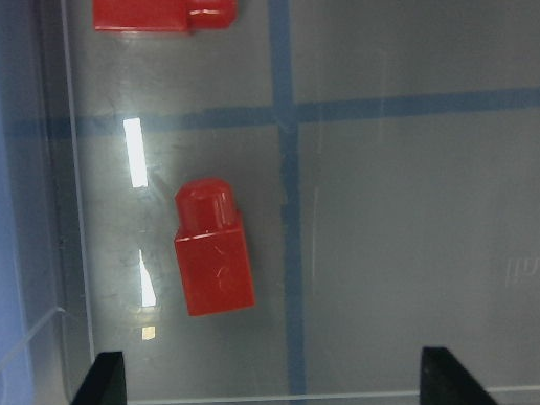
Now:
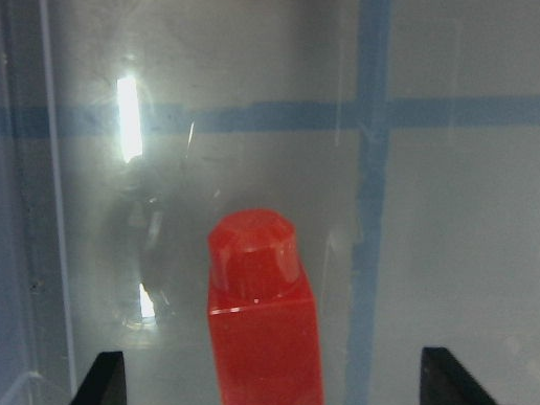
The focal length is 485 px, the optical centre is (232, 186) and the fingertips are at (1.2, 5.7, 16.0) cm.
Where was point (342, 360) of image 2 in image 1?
[281, 293]
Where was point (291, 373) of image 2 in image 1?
[230, 281]
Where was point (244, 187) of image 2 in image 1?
[201, 165]
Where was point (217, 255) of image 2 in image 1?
[180, 204]
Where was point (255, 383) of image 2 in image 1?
[207, 288]
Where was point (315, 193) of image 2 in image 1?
[250, 168]
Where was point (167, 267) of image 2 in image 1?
[152, 223]
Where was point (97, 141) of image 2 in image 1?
[103, 138]
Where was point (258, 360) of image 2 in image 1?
[208, 272]
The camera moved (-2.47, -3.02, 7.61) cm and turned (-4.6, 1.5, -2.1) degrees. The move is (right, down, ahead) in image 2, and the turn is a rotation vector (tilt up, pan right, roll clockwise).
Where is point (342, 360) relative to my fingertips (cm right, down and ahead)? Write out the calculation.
In image 1: (281, 293)
Lens distortion: small
Corrected for the turn = (281, 293) rotated by (4.6, -1.5, 2.1) degrees = (264, 254)
Disparity in y = 254 - 360 = -106 px
Pixels from centre = 254 - 186 = 68 px
Depth = (focal length × move down - pixels from centre × move ahead) / disparity = (485 × (-3.02) - 68 × 7.61) / (-106) = (-1464.7 - 517.48) / (-106) = -1982.18 / (-106) = 18.7 cm
Right of the camera = (x - centre x) × depth / focal length = (342 - 232) × 18.7 / 485 = 4.2 cm
Down from the camera = (y - centre y) × depth / focal length = (360 - 186) × 18.7 / 485 = 6.7 cm
From the fingertips = (right, down, depth) - fingertips = (4.2, 6.7, 18.7) - (1.2, 5.7, 16.0) = (3.0, 1.0, 2.7) cm
Would the fingertips close on that exact spot? no
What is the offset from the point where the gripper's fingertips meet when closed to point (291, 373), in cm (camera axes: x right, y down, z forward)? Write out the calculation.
In image 1: (230, 281)
Lens distortion: small
Corrected for the turn = (230, 281) rotated by (4.6, -1.5, 2.1) degrees = (215, 241)
Disparity in y = 241 - 373 = -132 px
Pixels from centre = 241 - 186 = 55 px
Depth = (focal length × move down - pixels from centre × move ahead) / disparity = (485 × (-3.02) - 55 × 7.61) / (-132) = (-1464.7 - 418.55) / (-132) = -1883.25 / (-132) = 14.3 cm
Right of the camera = (x - centre x) × depth / focal length = (291 - 232) × 14.3 / 485 = 1.7 cm
Down from the camera = (y - centre y) × depth / focal length = (373 - 186) × 14.3 / 485 = 5.5 cm
From the fingertips = (right, down, depth) - fingertips = (1.7, 5.5, 14.3) - (1.2, 5.7, 16.0) = (0.5, -0.2, -1.7) cm
Would the fingertips close on that exact spot? yes
